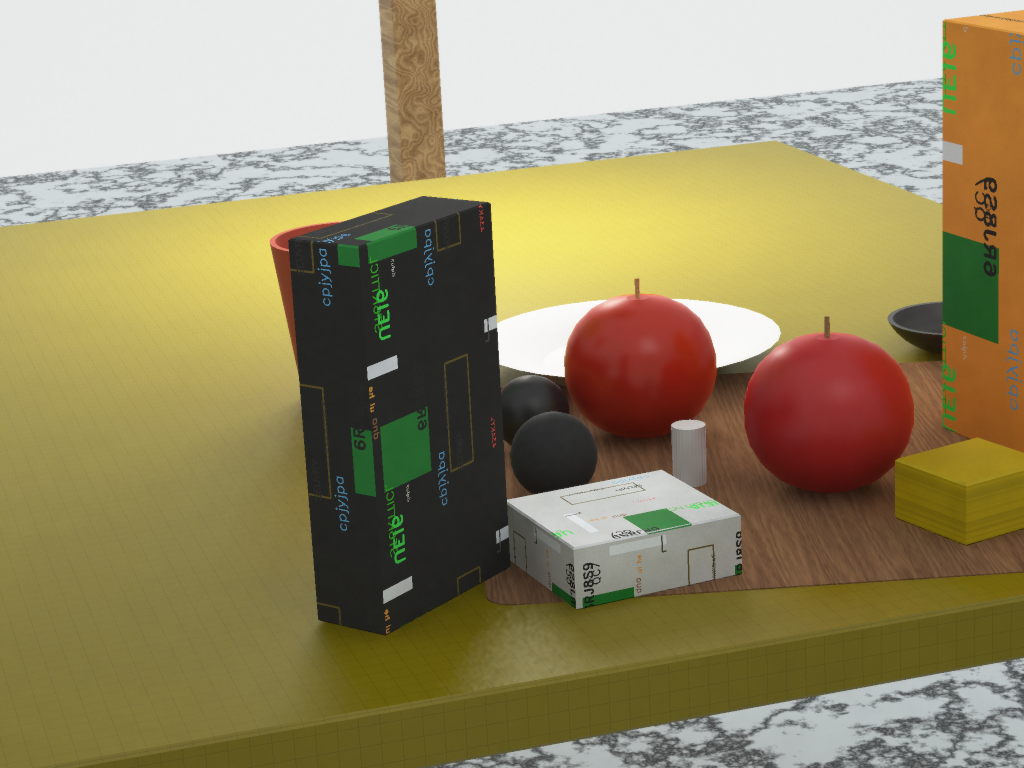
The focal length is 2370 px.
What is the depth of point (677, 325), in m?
1.218
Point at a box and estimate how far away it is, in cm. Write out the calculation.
Position in the image: (401, 409)
Endpoints: (388, 207), (419, 616)
Size in pixels = sqrt((419 - 388)^2 + (616 - 207)^2) = 410 px
Real size: about 17.6 cm
Depth = focal length * real size / size in pixels = 2370 * 17.6 / 410 = 101.7 cm
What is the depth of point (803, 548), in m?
1.077
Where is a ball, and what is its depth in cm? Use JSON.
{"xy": [553, 453], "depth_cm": 113.6}
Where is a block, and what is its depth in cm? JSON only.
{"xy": [962, 490], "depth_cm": 106.3}
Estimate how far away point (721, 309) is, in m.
1.432
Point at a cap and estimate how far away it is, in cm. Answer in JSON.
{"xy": [689, 452], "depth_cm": 116.2}
